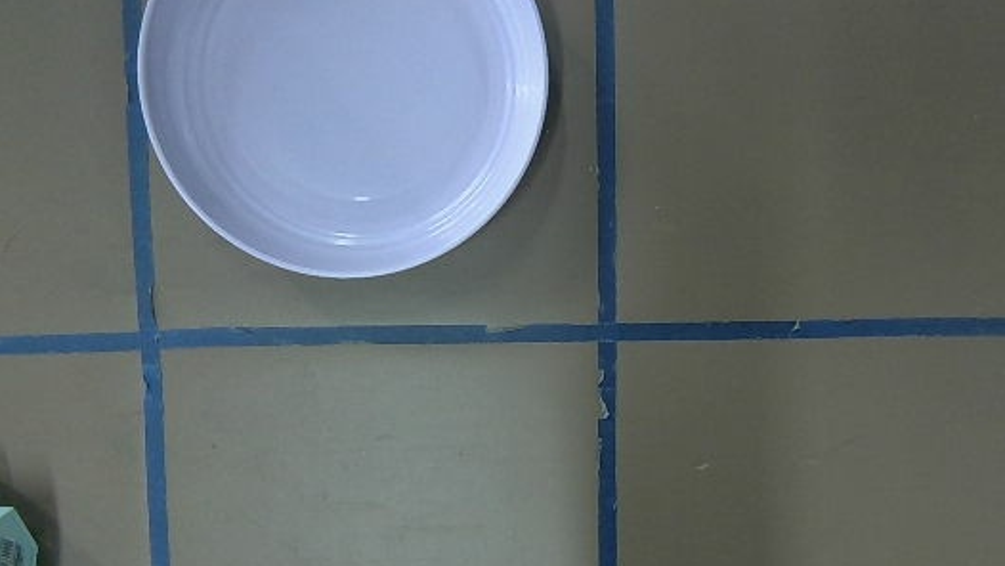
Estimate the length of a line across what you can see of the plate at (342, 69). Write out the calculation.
Actual span ≈ 20.5 cm
Edges: (138, 73), (547, 73)
Span in pixels = 547 - 138 = 409 px
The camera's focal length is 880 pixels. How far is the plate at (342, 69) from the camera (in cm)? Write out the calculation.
Distance from the camera = focal length * actual span / span in pixels = 880 * 20.5 / 409 = 44.1 cm
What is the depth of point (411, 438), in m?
0.480
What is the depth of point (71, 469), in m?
0.478
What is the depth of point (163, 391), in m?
0.475
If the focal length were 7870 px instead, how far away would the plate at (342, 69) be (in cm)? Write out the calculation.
Distance from the camera = focal length * actual span / span in pixels = 7870 * 20.5 / 409 = 394.5 cm
